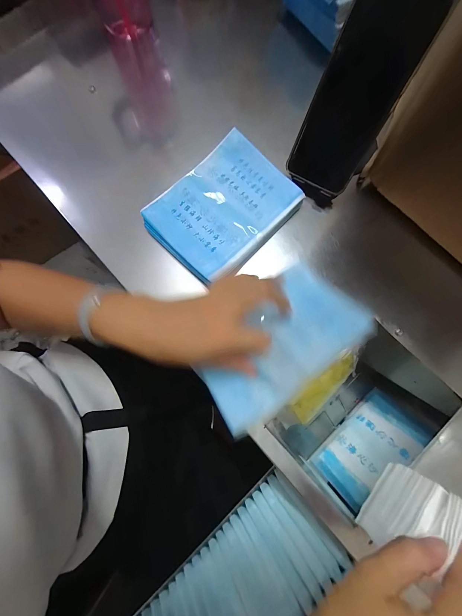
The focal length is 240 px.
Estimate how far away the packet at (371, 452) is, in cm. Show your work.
Edge pixels: (407, 412), (334, 491)
Actual span ≈ 16.0 cm
Span in pixels = √((407 − 334)² + (491 − 412)²) = 108 px
Distance from the camera = focal length × actual span ÷ span in pixels = 240 × 16.0 ÷ 108 = 35.6 cm
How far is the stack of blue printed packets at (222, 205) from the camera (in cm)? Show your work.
Edge pixels: (174, 257), (270, 161)
Actual span ≈ 16.7 cm
Span in pixels = √((270 − 174)² + (257 − 161)²) = 136 px
Distance from the camera = focal length × actual span ÷ span in pixels = 240 × 16.7 ÷ 136 = 29.5 cm
